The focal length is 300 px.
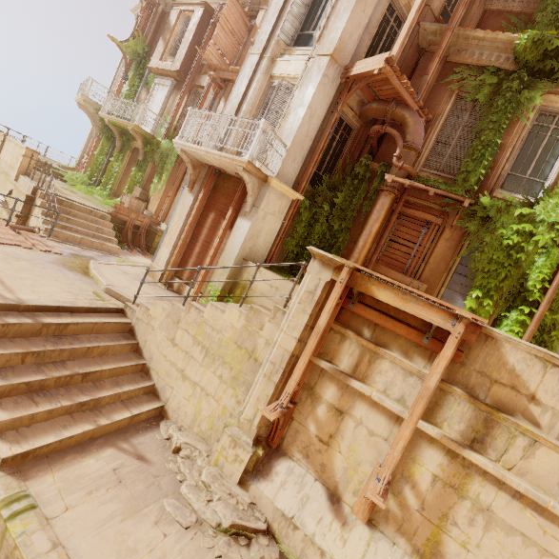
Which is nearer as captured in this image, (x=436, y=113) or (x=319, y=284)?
(x=319, y=284)

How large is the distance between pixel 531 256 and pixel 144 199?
17.5 meters

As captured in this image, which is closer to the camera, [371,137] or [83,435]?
[83,435]

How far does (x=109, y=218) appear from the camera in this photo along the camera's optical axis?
13.4 meters

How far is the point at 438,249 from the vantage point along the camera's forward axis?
30.8 feet

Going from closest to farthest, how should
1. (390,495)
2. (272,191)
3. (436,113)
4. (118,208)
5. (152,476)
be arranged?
(390,495)
(152,476)
(272,191)
(436,113)
(118,208)

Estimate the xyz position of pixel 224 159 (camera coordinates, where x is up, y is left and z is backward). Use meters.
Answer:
(3.31, 1.53, -8.30)

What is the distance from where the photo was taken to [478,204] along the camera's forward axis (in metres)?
8.90

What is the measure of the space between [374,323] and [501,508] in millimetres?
2862

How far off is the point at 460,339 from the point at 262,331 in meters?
3.25

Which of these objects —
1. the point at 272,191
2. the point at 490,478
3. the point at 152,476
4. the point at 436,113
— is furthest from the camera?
the point at 436,113

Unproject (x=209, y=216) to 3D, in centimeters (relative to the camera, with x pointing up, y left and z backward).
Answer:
(215, 238, -1027)

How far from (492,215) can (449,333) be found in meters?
6.13

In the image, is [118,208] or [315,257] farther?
[118,208]

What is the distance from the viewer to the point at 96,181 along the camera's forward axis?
19.1 metres

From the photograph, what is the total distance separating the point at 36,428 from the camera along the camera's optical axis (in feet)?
15.4

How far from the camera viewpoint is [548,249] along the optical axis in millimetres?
8275

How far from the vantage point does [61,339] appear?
19.3 feet

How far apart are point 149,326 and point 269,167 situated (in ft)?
17.6

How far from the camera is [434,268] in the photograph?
370 inches

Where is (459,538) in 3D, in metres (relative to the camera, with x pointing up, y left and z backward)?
(-3.58, -2.49, -4.35)

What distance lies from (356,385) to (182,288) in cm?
709

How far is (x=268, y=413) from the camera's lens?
4710mm
